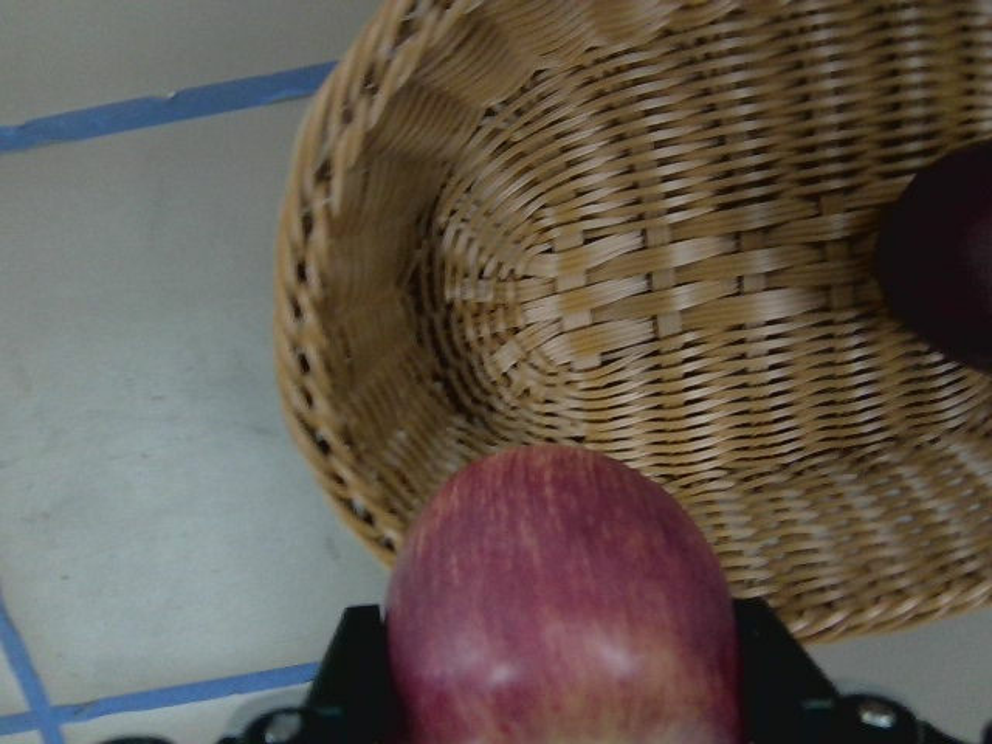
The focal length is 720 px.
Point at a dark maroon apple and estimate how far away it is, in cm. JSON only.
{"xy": [560, 608], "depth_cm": 11.8}
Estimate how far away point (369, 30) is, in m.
0.19
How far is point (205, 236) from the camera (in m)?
0.27
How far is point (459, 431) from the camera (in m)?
0.28
